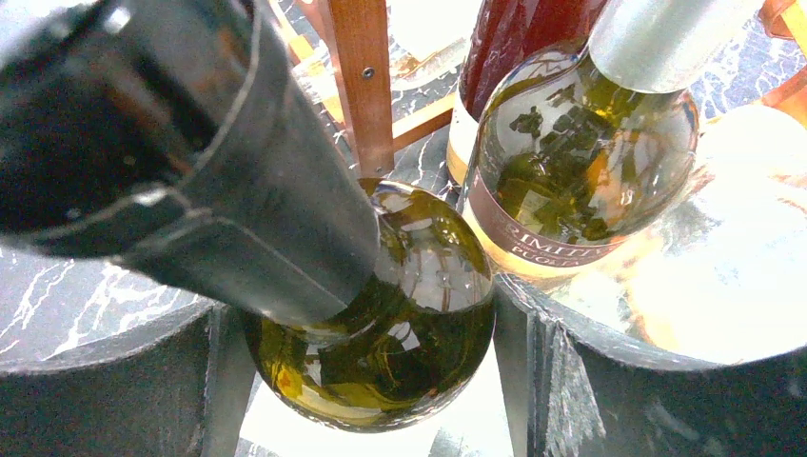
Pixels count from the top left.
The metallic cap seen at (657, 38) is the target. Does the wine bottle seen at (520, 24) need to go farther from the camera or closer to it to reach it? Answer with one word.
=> closer
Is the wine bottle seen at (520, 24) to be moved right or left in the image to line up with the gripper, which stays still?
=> left
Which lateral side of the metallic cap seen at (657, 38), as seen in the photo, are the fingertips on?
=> left
